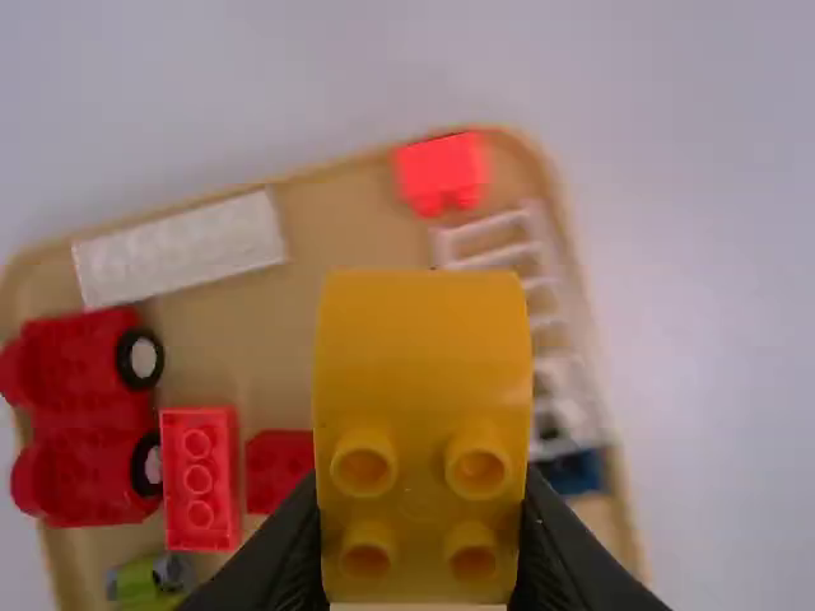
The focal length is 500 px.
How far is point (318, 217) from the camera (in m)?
0.221
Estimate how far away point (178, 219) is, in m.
0.216
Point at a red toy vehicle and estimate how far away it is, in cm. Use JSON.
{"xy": [83, 372], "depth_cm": 20.7}
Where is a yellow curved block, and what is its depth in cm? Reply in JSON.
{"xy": [423, 397], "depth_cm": 7.7}
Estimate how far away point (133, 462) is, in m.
0.210
